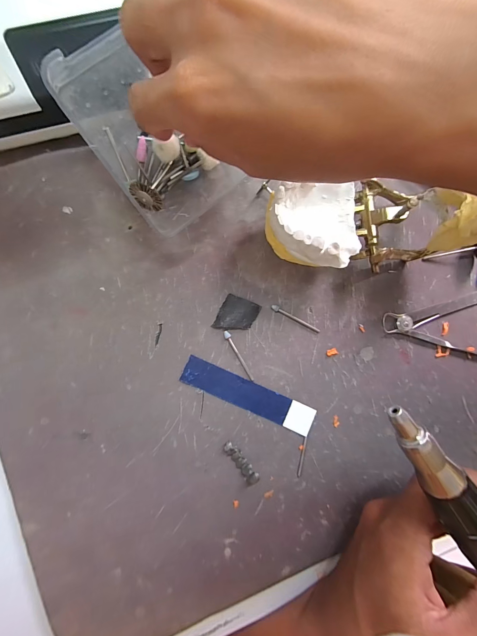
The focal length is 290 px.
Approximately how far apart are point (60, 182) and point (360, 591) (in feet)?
1.09

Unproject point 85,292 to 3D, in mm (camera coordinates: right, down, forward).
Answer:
(-115, -19, 214)

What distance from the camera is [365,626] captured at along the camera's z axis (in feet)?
0.51

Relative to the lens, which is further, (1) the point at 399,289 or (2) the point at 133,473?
(1) the point at 399,289

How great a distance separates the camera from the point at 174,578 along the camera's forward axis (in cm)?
19.6

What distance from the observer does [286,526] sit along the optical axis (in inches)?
8.15

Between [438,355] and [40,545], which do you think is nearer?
[40,545]

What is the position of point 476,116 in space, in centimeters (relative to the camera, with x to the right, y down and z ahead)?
(7.9, -6.7, 9.5)

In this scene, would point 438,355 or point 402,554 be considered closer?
point 402,554

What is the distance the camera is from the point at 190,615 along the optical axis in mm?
194

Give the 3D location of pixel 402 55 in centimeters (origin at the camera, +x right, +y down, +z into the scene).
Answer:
(5.5, -8.7, 9.5)

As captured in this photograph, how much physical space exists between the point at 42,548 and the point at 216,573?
11.8cm

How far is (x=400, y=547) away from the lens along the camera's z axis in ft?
0.51

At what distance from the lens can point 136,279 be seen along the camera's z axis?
218mm

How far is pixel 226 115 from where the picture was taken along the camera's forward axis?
0.11m

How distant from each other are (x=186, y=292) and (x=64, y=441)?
137 millimetres

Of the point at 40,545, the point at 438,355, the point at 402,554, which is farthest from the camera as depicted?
the point at 438,355

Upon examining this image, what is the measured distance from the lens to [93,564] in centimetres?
19.2

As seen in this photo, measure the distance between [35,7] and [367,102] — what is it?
0.23 meters

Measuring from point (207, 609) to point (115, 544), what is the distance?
7.8 centimetres

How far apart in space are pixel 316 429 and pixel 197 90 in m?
0.21

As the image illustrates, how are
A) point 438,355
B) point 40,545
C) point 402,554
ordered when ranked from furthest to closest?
1. point 438,355
2. point 40,545
3. point 402,554

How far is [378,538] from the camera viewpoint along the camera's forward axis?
165mm
